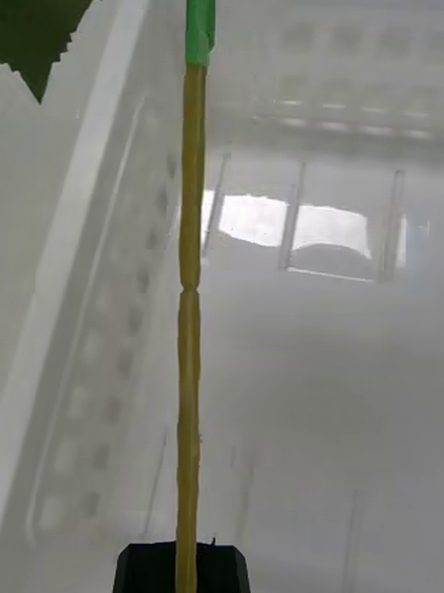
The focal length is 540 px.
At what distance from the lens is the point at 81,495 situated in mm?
277

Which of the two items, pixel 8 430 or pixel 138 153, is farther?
pixel 138 153

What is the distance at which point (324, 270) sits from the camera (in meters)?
0.33

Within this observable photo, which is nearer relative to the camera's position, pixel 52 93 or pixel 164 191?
pixel 164 191

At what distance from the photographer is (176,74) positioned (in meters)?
0.32

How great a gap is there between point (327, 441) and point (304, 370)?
0.04 metres

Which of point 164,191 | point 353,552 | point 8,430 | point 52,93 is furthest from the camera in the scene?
point 52,93

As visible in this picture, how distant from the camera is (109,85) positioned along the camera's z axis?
0.26 metres

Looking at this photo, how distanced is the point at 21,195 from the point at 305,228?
196 millimetres

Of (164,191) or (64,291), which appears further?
(164,191)

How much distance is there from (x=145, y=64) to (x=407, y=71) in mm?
143

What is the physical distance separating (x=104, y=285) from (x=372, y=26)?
190mm

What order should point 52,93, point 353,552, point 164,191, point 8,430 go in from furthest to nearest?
point 52,93
point 164,191
point 353,552
point 8,430

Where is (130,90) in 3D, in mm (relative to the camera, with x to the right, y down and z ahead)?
(-46, -104, 265)

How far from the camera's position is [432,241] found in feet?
1.06

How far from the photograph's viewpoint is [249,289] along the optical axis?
1.071 ft

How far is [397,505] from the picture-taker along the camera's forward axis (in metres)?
0.29

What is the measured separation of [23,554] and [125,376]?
11.2cm

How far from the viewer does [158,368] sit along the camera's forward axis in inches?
12.48

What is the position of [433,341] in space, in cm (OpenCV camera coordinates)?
(11.9, 2.5, 30.8)

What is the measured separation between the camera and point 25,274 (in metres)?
0.35

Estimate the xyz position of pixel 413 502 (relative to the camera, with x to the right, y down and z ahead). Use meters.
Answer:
(0.100, 0.108, 0.286)

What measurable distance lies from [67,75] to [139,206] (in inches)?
6.23
